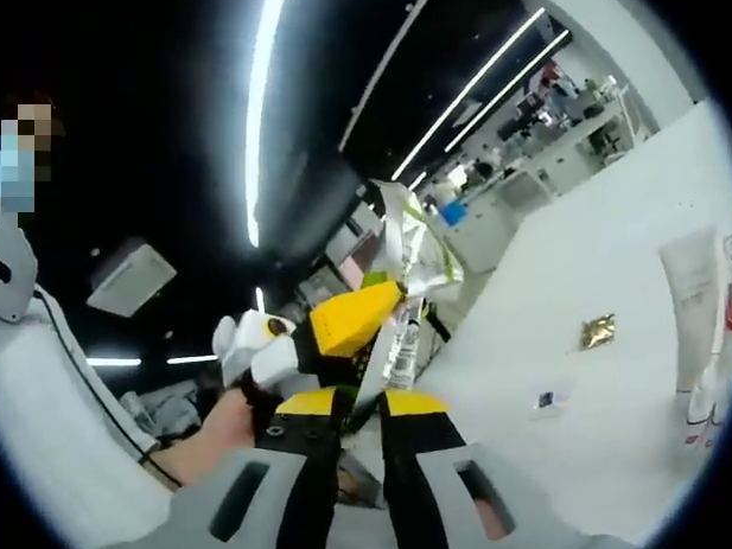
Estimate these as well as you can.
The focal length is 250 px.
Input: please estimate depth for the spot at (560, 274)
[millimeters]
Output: 457 mm
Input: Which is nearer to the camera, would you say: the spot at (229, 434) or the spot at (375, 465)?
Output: the spot at (229, 434)
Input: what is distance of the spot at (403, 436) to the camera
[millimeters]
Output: 73 mm
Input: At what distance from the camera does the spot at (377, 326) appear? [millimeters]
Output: 118 mm
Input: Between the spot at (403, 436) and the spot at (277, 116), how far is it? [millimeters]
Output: 2723 mm
